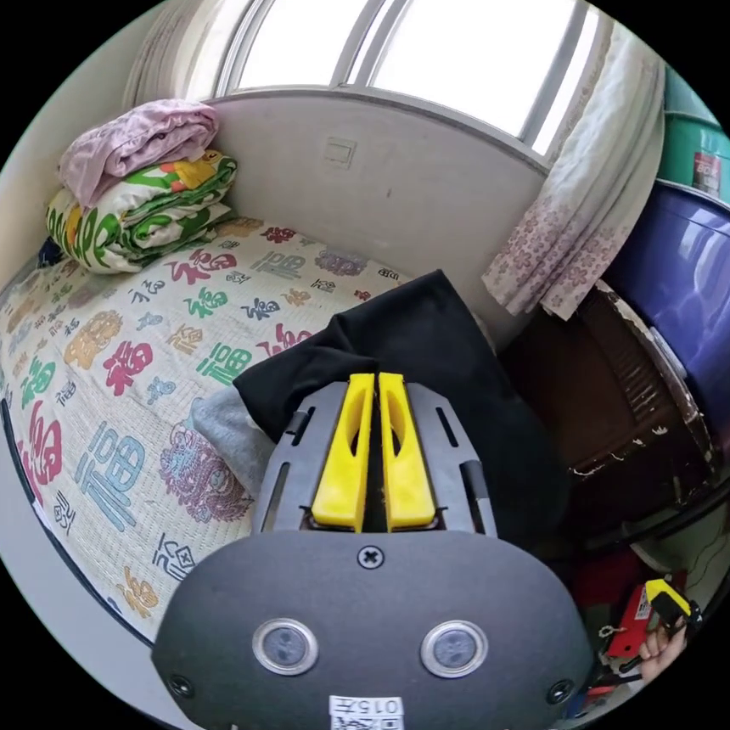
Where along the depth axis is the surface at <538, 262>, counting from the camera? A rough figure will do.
About 19 inches from the camera.
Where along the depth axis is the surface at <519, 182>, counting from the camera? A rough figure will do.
About 19 inches from the camera.
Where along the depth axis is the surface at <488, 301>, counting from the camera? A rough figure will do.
About 31 inches from the camera.
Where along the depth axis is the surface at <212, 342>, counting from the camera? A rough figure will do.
About 17 inches from the camera.
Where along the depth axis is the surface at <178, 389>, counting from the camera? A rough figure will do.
About 14 inches from the camera.
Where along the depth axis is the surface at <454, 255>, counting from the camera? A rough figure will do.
About 28 inches from the camera.
